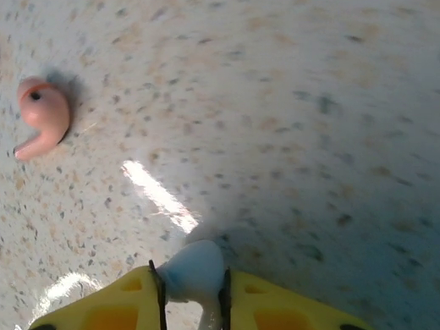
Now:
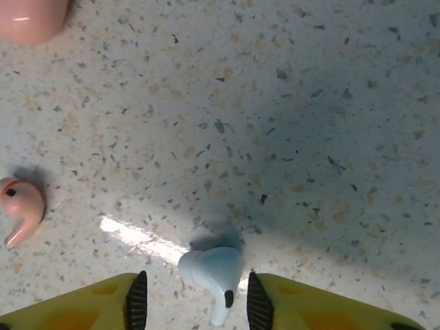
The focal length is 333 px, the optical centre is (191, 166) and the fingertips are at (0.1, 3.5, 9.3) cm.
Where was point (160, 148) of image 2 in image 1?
[232, 105]
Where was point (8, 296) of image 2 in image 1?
[1, 209]
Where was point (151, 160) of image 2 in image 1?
[214, 116]
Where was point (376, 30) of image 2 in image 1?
out of view
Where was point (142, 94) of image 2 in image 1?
[235, 26]
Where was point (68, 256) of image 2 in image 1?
[77, 194]
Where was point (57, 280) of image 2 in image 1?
[57, 215]
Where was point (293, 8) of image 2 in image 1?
out of view
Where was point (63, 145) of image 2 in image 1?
[113, 61]
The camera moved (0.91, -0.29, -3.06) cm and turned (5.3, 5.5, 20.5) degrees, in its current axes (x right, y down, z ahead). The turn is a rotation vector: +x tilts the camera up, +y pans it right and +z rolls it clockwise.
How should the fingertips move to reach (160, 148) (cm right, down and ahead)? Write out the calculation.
In image 1: (232, 105)
Lens distortion: small
Without the rotation = (232, 105) rotated by (-5.3, -5.5, -20.5) degrees = (182, 131)
Shift in x = 182 - 160 = 22 px
Pixels from centre = 182 - 191 = -9 px
Depth = (focal length * move right - pixels from centre * move ahead) / shift = (333 * 0.91 - (-9) * (-3.06)) / 22 = (303.03 - 27.54) / 22 = 275.49 / 22 = 12.5 cm
Right of the camera = (x - centre x) * depth / focal length = (160 - 191) * 12.5 / 333 = -1.2 cm
Down from the camera = (y - centre y) * depth / focal length = (148 - 166) * 12.5 / 333 = -0.7 cm
Offset = (right, down, depth) - fingertips = (-1.2, -0.7, 12.5) - (0.1, 3.5, 9.3) = (-1.3, -4.2, 3.2) cm
Would closing now pinch that exact spot? no
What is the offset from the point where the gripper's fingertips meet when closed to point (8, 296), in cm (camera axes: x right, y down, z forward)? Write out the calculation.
In image 1: (1, 209)
Lens distortion: small
Without the rotation = (1, 209) rotated by (-5.3, -5.5, -20.5) degrees = (-13, 320)
Shift in y = 320 - 296 = 24 px
Pixels from centre = 320 - 166 = 154 px
Depth = (focal length * move down - pixels from centre * move ahead) / shift = (333 * (-0.29) - 154 * (-3.06)) / 24 = (-96.57 - (-471.24)) / 24 = 374.67 / 24 = 15.6 cm
Right of the camera ~ -8.7 cm
Down from the camera ~ 6.2 cm
Offset = (right, down, depth) - fingertips = (-8.7, 6.2, 15.6) - (0.1, 3.5, 9.3) = (-8.8, 2.7, 6.3) cm
Would closing now pinch that exact spot? no
